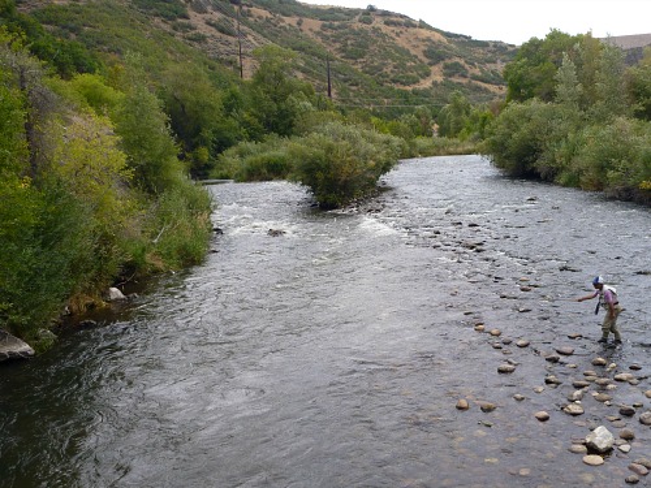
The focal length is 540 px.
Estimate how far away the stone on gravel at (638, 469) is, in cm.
776.8
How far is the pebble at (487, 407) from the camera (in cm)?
993.0
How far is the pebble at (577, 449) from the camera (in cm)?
839.8
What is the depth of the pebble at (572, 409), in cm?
946.9
